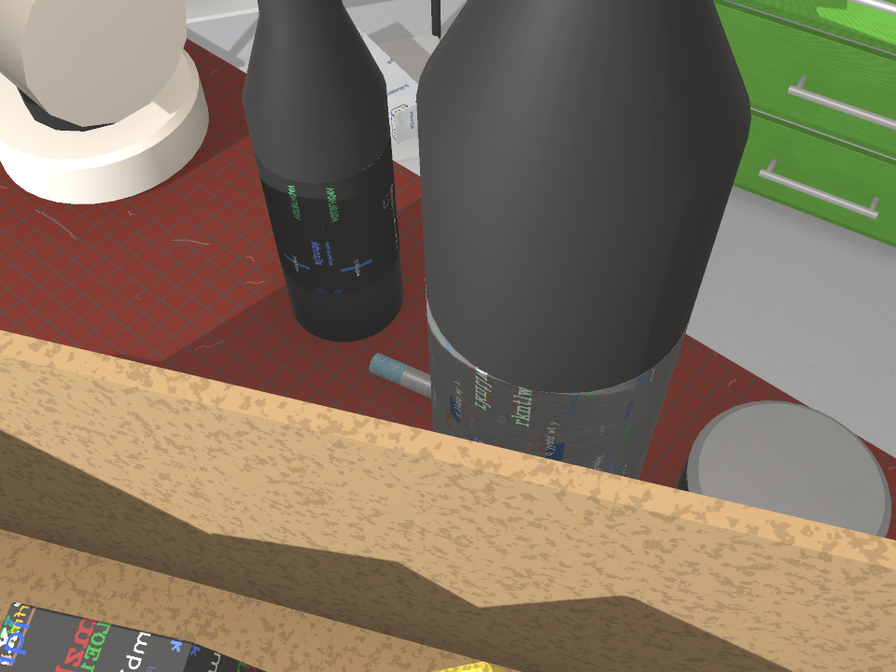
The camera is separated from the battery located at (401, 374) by 0.47m.
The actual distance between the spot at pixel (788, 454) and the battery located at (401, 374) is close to 0.18m.
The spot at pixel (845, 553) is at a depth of 0.25m.
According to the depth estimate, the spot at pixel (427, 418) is 0.47m from the camera.
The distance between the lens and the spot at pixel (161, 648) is 0.29m.
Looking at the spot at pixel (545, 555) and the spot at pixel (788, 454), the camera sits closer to the spot at pixel (545, 555).
